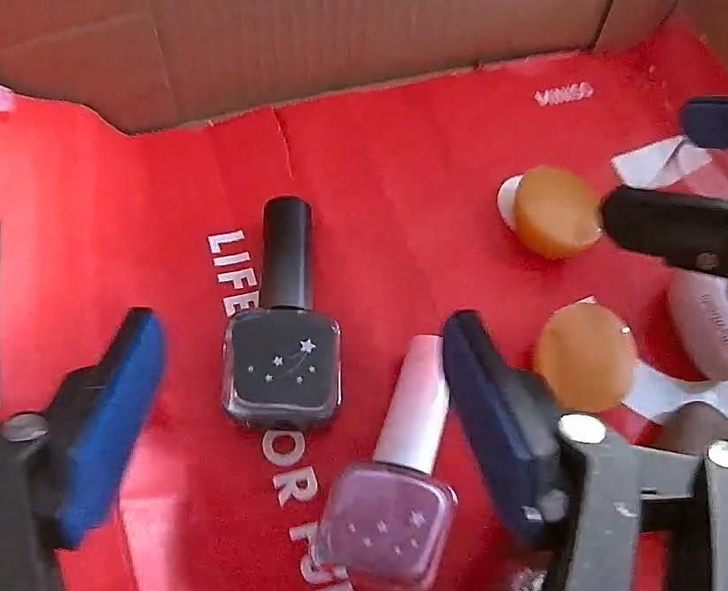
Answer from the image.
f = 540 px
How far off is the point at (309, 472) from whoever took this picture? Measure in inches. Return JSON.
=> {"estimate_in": 6.3}
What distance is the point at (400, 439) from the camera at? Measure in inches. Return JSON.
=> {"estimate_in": 5.9}
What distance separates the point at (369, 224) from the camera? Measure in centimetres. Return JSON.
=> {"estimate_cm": 19.7}
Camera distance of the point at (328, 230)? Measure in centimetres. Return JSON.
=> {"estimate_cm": 19.4}
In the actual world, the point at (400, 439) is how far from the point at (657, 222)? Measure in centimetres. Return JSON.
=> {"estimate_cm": 8.9}
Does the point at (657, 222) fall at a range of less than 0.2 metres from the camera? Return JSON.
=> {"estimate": true}
